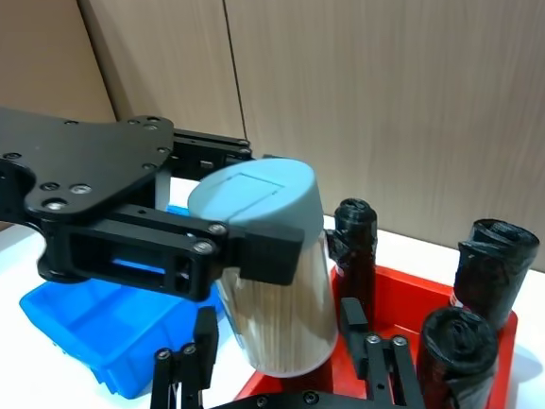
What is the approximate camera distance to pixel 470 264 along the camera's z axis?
11.58 inches

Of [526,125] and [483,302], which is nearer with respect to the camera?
[483,302]

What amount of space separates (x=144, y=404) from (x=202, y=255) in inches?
13.70

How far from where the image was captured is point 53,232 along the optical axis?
10.5 cm

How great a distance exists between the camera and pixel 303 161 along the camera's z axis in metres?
0.608

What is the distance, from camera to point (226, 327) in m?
0.450

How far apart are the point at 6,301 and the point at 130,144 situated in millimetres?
547

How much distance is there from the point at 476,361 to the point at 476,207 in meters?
0.325

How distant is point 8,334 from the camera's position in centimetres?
48.6

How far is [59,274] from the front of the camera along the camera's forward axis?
0.114 meters

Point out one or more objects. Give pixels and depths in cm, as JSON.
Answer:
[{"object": "cotton swabs", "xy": [286, 329], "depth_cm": 14.9}]

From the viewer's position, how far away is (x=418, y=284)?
381mm

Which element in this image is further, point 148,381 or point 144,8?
point 144,8

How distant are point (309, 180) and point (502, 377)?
26.4 centimetres

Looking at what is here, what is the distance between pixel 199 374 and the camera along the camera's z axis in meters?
0.136

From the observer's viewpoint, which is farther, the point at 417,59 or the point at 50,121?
the point at 417,59

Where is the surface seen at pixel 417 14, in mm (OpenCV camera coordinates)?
(162, -213, 412)

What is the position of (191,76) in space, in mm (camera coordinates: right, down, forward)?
(-146, -231, 661)
